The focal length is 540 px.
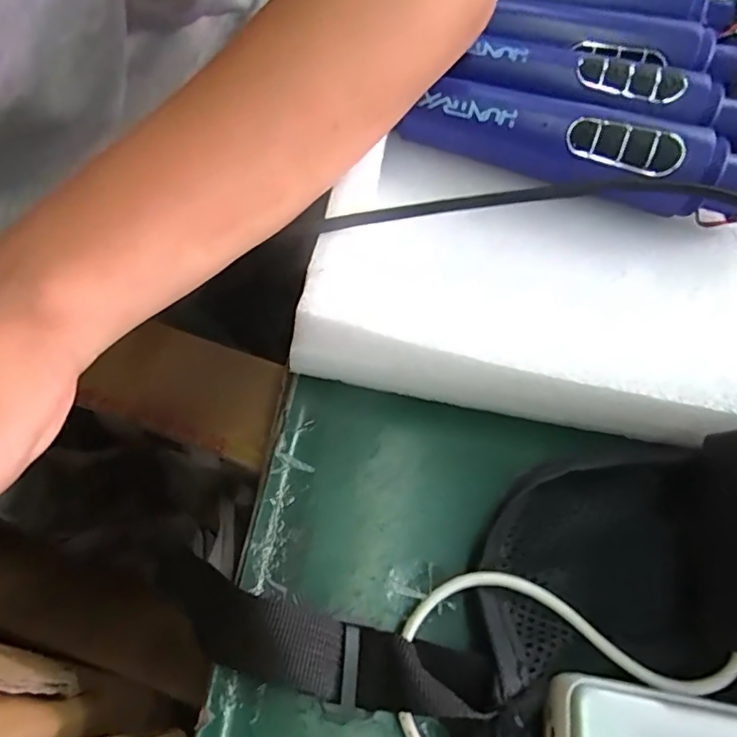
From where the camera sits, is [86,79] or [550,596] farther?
[86,79]

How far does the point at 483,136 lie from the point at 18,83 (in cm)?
20.8

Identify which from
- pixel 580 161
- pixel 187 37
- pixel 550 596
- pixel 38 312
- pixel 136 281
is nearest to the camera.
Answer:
pixel 38 312

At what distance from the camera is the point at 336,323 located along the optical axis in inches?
8.27

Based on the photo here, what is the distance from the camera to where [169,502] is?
0.567m

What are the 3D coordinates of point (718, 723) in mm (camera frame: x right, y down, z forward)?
(112, 115, 182)

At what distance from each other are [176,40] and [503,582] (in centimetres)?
42.4

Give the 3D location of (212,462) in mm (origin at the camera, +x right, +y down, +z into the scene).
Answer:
(-126, 75, 421)

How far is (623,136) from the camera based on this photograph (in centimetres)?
26.4

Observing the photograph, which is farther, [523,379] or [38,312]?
[523,379]

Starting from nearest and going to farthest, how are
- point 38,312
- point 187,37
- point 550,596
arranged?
point 38,312 → point 550,596 → point 187,37

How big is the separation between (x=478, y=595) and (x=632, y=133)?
0.709 feet

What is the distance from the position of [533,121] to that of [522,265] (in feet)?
0.218

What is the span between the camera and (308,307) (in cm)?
21.0

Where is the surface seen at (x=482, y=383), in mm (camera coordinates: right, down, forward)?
(45, 6, 227)

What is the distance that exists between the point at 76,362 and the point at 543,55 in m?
0.268

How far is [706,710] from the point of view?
0.603 ft

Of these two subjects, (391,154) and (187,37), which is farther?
(187,37)

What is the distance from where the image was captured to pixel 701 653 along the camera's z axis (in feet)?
0.653

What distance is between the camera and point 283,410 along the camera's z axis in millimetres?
240

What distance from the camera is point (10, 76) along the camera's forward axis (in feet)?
0.703

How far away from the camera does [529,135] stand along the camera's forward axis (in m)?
0.268

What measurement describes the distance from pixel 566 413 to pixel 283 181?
0.152 meters
